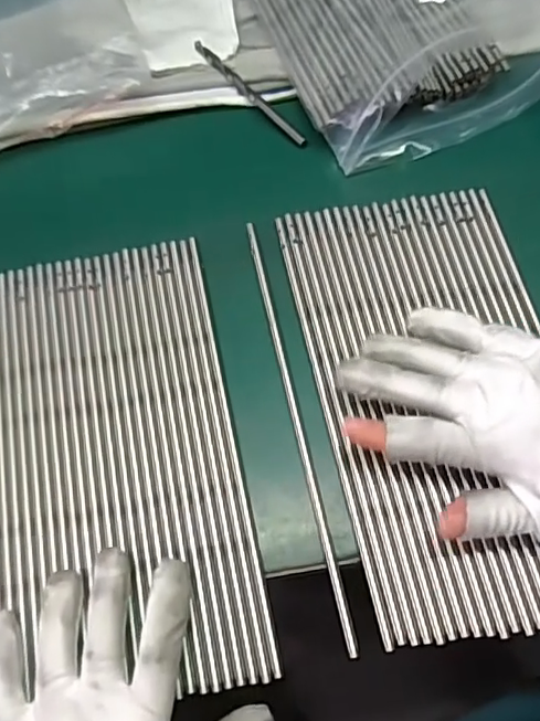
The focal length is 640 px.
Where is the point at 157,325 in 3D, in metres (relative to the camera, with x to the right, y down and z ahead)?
(-0.067, -0.021, 0.389)

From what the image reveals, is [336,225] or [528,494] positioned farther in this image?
[336,225]

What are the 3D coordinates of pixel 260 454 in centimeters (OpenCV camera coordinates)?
(-0.5, 5.2, 35.2)

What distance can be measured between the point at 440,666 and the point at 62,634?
0.30m

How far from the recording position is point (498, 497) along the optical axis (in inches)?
11.62

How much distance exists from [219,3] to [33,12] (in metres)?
0.13

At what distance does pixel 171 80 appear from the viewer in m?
0.44

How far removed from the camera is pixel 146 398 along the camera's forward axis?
37.0 cm

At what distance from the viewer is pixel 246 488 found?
0.35 metres

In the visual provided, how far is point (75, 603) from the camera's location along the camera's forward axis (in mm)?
317

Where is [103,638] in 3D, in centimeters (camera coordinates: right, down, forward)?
(-7.9, 13.2, 30.2)

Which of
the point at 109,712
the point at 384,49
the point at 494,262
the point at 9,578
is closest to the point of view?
the point at 109,712

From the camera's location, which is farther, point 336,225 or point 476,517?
point 336,225

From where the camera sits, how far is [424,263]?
0.39m

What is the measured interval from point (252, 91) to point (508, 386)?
0.27 meters

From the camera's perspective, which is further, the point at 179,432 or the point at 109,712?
the point at 179,432

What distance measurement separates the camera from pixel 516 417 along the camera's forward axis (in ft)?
0.97

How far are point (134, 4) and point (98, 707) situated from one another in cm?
44.9

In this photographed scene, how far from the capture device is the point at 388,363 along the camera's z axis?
33.3 centimetres

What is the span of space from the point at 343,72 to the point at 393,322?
0.548 ft

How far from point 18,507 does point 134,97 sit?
0.889 feet

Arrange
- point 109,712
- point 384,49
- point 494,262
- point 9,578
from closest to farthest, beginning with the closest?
point 109,712, point 9,578, point 494,262, point 384,49

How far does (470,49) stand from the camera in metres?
0.41
